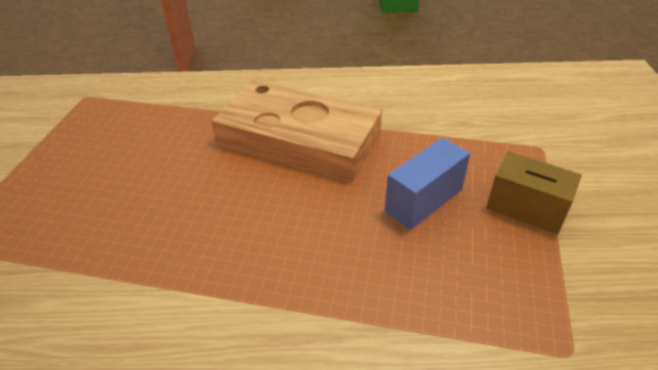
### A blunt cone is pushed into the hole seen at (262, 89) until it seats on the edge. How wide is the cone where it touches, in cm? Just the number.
1.9

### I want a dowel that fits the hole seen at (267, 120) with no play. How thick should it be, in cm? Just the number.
3.3

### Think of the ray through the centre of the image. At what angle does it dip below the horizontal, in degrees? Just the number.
44

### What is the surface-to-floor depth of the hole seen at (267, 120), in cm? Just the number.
0.5

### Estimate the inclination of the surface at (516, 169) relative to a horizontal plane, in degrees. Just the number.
0

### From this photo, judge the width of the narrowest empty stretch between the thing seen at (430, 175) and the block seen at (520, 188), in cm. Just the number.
3.3

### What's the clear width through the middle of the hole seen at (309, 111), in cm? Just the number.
4.8

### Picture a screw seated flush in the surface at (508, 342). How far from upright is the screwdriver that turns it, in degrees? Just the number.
1

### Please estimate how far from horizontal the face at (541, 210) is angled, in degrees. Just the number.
90

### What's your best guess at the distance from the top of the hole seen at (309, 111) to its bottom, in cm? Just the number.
0.8

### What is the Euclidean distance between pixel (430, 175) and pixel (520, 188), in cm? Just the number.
9.4

